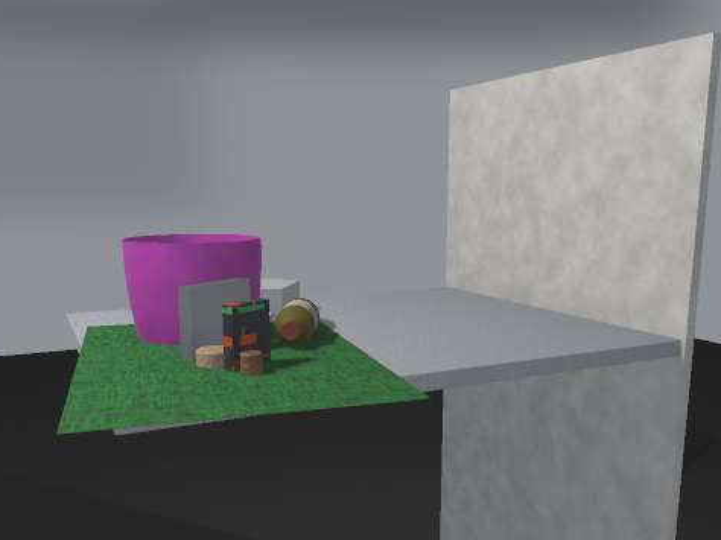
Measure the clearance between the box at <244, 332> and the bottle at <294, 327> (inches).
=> 2.7
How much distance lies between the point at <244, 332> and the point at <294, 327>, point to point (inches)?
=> 5.2
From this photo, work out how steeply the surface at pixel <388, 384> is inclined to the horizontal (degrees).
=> 0
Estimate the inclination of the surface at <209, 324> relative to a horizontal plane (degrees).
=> 90
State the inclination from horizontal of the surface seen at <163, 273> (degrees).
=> 88
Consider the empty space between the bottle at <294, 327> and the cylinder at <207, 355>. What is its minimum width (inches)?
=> 3.8
